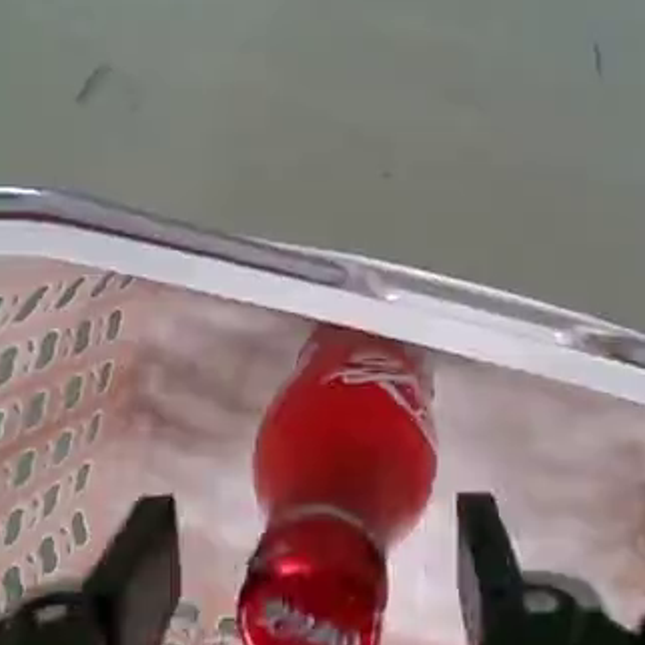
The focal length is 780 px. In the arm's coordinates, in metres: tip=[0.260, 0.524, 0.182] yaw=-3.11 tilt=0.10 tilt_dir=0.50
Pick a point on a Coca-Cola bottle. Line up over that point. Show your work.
Coca-Cola bottle: pixel (333, 485)
Going straight down, the gripper lands at: (327, 504)
Offset right in the picture ≈ 0.000 m
Offset up in the picture ≈ -0.004 m
Picture right, in the arm's axes = (cos(yaw), sin(yaw)) = (cos(-3.11), sin(-3.11)) = (-1.000, -0.032)
Picture up, in the arm's axes = (-sin(yaw), cos(yaw)) = (0.032, -1.000)
Move = offset right · picture right + offset up · picture up = 0.000 · (-1.000, -0.032) + (-0.004) · (0.032, -1.000) = (0.000, 0.004) m
New position = tip + move = (0.260, 0.524) + (0.000, 0.004) = (0.260, 0.528) m
Distance to move = √(0.000² + 0.004²) = 0.004 m
Lined up before moving (within 0.02 m)? 0.004 < 0.02, so yes
